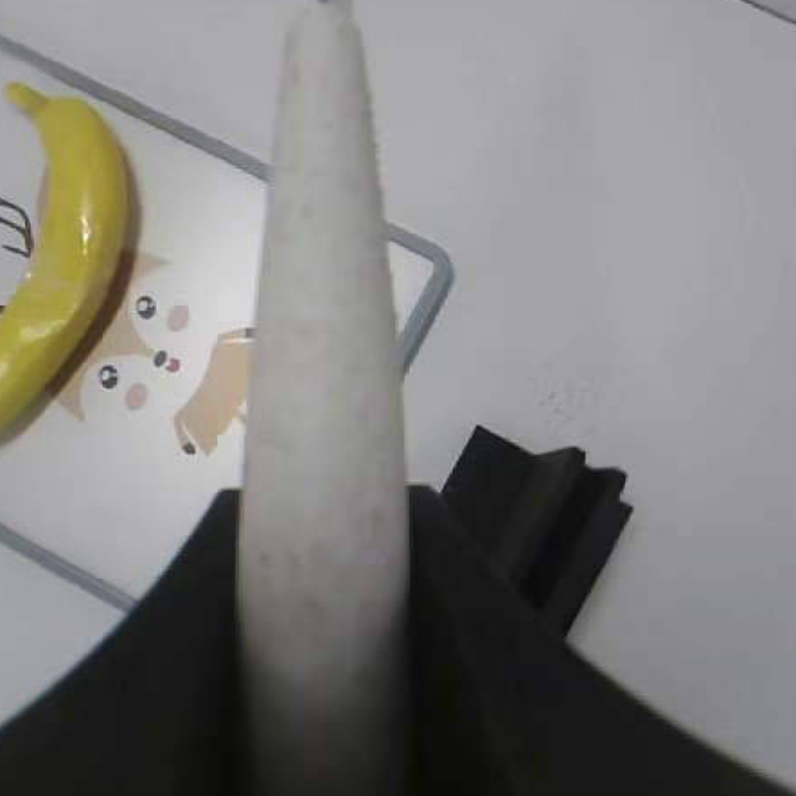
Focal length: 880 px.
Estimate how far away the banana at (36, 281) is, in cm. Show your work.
Actual size: about 16.1 cm
Edges: (0, 432), (80, 101)
Size in the image = sqrt((80 - 0)^2 + (432 - 101)^2) = 341 px
Depth = focal length * actual size / size in the image = 880 * 16.1 / 341 = 41.5 cm
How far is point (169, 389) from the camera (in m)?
0.426
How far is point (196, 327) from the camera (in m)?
0.427
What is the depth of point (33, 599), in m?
0.429
